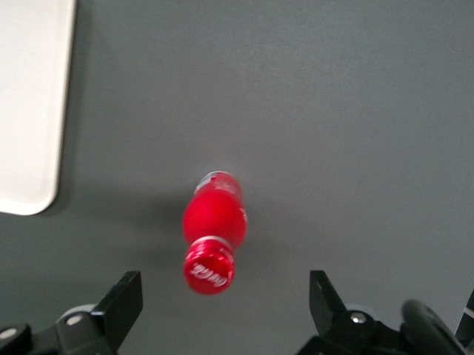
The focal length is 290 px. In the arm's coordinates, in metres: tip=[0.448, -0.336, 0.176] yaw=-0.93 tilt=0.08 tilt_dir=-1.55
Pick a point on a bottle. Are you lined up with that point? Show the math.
Bottle: pixel (215, 221)
Where the gripper would land: (222, 275)
Offset right in the image: about -0.005 m
Offset up in the image: about 0.019 m
Image right, in the arm's axes = (cos(yaw), sin(yaw)) = (cos(-0.93), sin(-0.93)) = (0.598, -0.802)
Image up, in the arm's axes = (-sin(yaw), cos(yaw)) = (0.802, 0.598)
Move = offset right * image right + offset up * image up = -0.005 * (0.598, -0.802) + 0.019 * (0.802, 0.598) = (0.012, 0.015) m
Goal = tip + move = (0.448, -0.336) + (0.012, 0.015) = (0.460, -0.321) m
Length of the move = sqrt(0.012^2 + 0.015^2) = 0.019 m
Lined up (within 0.02 m)? 0.019 < 0.02, so yes
